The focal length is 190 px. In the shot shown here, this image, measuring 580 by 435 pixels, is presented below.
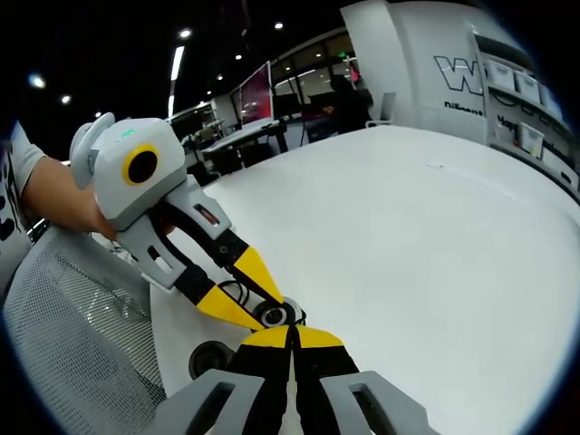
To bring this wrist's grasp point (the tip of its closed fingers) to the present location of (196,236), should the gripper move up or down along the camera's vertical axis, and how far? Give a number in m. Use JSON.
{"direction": "up", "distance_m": 0.056}

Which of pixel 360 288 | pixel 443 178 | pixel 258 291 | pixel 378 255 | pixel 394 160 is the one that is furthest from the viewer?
pixel 394 160

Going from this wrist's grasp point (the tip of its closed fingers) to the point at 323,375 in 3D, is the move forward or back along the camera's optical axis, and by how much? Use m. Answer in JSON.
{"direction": "back", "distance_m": 0.068}

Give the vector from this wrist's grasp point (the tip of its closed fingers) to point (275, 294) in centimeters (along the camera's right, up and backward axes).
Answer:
(-1.6, 1.5, -0.8)

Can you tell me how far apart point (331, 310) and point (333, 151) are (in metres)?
0.459

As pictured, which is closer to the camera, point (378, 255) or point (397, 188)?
point (378, 255)

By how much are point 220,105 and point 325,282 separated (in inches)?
186.38

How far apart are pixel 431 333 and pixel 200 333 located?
0.200 metres

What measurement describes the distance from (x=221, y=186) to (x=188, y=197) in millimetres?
386

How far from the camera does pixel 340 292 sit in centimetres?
15.7

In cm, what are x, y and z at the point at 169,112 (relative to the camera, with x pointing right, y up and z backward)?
(-274.2, 263.0, -305.9)

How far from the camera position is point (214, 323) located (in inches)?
6.15

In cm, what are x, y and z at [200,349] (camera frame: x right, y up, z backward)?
(-7.2, -9.3, -11.7)

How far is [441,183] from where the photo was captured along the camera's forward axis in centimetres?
25.1

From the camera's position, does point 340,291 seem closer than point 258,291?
No

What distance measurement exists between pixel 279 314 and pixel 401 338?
0.095 metres

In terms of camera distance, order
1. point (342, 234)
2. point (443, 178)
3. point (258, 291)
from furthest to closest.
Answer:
point (443, 178), point (342, 234), point (258, 291)

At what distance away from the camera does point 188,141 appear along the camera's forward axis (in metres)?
2.479

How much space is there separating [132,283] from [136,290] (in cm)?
1.4

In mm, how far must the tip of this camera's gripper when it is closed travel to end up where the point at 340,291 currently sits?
50

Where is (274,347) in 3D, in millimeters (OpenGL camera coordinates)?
(-9, -56, -79)

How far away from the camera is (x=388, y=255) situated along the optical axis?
174mm

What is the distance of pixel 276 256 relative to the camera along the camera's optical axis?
0.212 metres

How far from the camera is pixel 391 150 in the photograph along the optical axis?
420 mm

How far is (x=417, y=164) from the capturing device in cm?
32.7

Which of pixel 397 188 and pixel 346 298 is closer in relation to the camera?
pixel 346 298

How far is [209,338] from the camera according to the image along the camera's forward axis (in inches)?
5.68
